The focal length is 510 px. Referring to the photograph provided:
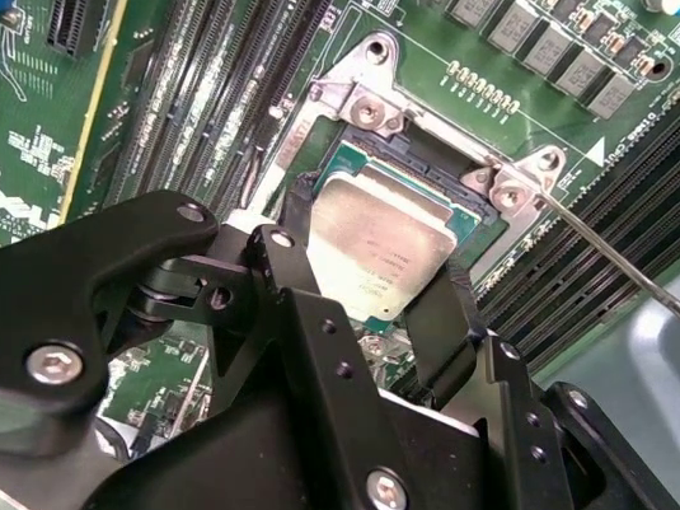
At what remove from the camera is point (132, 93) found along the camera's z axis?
12.5 centimetres

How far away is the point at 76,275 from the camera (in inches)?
3.01

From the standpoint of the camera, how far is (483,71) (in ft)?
0.419

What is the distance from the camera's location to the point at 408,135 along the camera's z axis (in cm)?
13.7

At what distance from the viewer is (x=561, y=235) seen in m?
0.151

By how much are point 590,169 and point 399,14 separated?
68mm

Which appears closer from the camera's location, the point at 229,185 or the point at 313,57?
the point at 313,57

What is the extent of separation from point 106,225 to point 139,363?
4.82 inches

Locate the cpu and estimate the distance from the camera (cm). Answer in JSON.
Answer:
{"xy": [378, 248], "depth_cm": 14.9}

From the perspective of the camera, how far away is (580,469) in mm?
104

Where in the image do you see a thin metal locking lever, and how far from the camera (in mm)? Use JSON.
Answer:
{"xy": [642, 281], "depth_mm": 105}

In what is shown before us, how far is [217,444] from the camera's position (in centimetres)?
6.5

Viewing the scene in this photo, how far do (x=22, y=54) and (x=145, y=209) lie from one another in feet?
0.223

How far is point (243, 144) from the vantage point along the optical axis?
0.140m

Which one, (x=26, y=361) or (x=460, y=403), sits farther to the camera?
(x=460, y=403)

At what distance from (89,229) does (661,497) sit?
0.117m

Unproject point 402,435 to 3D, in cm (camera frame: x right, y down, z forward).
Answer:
(1.0, 3.0, 8.4)

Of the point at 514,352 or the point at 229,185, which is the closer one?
the point at 514,352

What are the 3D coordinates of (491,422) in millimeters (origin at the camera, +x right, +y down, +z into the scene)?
(29, 32, 96)
